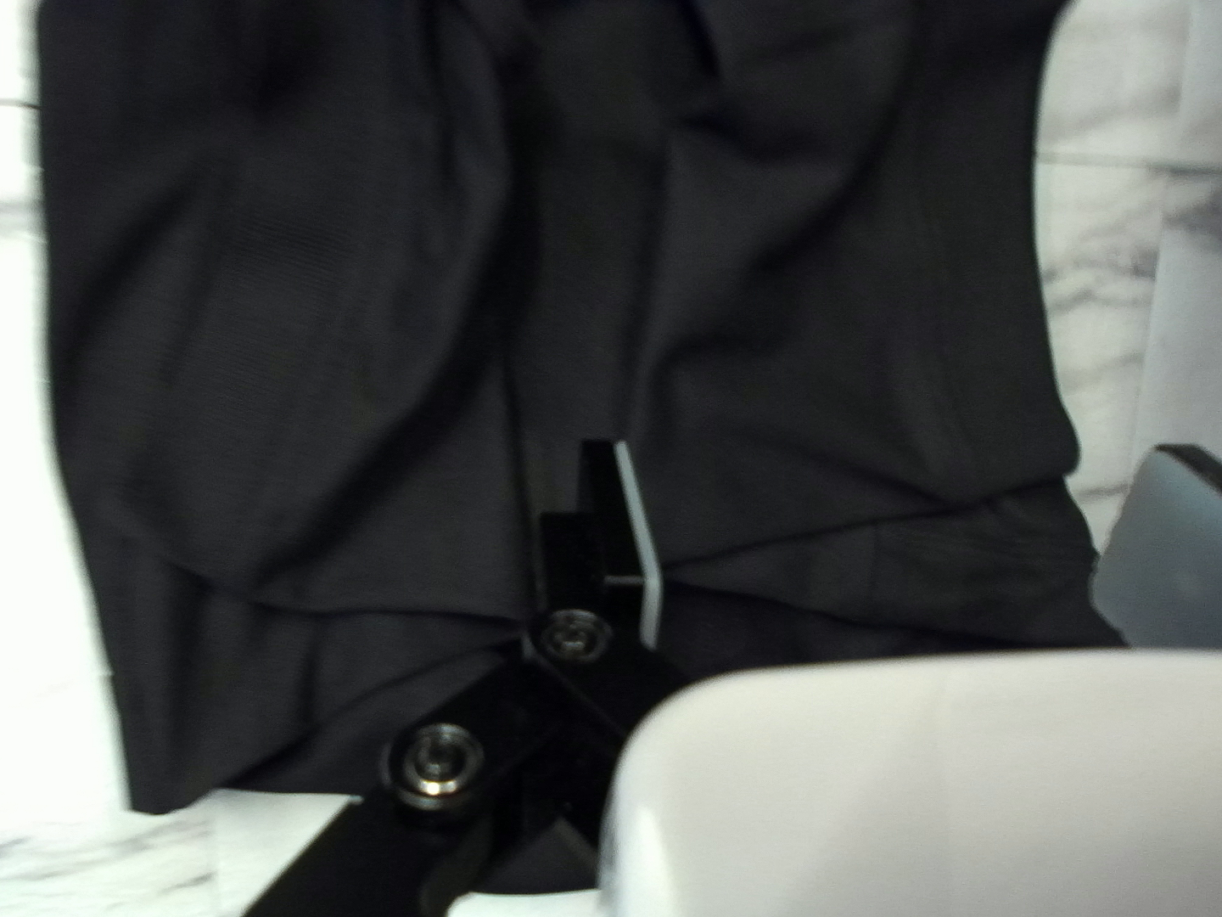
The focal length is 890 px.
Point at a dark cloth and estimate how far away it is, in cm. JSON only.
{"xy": [463, 233], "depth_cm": 21.4}
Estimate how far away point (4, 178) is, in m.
0.211
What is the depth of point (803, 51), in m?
0.227
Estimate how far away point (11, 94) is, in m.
0.209
